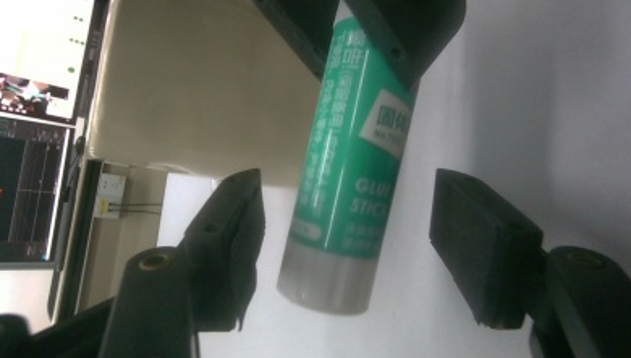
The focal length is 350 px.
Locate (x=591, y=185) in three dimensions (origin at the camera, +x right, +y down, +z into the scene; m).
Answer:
(0.075, 0.002, 0.095)

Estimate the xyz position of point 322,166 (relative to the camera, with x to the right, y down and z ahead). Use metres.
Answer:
(0.002, -0.003, 0.084)

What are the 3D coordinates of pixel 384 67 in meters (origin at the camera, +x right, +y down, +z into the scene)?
(0.016, -0.026, 0.081)

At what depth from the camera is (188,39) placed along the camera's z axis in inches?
4.84

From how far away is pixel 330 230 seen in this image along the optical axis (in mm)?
82

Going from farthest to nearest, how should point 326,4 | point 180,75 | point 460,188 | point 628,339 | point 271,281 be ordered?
point 271,281 → point 180,75 → point 326,4 → point 460,188 → point 628,339

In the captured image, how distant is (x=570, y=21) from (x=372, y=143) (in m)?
0.078

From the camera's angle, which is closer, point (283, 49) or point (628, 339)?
point (628, 339)

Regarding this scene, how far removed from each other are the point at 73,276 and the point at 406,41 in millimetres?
1424

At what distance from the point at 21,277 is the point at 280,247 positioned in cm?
193.7

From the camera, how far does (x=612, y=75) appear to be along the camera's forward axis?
95 millimetres

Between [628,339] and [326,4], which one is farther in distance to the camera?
[326,4]

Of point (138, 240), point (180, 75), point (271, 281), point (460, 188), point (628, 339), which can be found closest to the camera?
point (628, 339)

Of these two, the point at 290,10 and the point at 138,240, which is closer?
the point at 290,10

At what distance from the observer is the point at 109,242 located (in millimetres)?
1388

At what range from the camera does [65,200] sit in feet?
5.014

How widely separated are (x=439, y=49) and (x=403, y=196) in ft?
0.253

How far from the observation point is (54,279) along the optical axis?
5.321 feet

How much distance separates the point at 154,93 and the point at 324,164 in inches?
2.77

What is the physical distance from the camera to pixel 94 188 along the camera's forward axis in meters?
1.162

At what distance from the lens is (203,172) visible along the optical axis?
14.4 centimetres

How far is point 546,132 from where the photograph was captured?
0.347 feet

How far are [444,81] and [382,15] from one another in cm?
7.6
